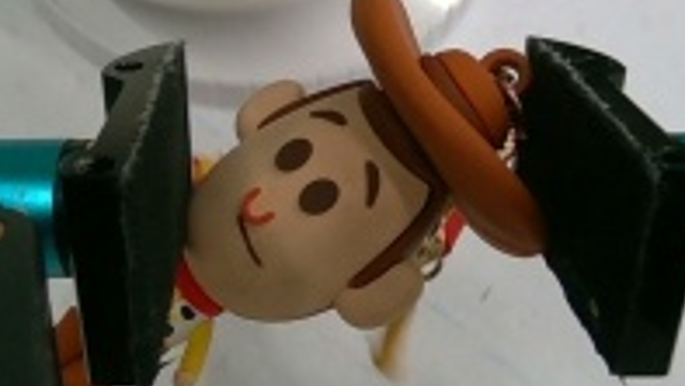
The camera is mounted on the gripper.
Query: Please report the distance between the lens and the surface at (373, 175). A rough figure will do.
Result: approximately 11 centimetres
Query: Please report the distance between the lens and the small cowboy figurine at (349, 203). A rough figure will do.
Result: approximately 10 centimetres
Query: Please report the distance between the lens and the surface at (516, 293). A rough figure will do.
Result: approximately 22 centimetres
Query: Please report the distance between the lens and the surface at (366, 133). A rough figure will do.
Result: approximately 11 centimetres
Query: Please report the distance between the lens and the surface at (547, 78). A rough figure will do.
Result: approximately 11 centimetres
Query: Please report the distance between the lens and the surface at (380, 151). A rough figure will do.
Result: approximately 11 centimetres
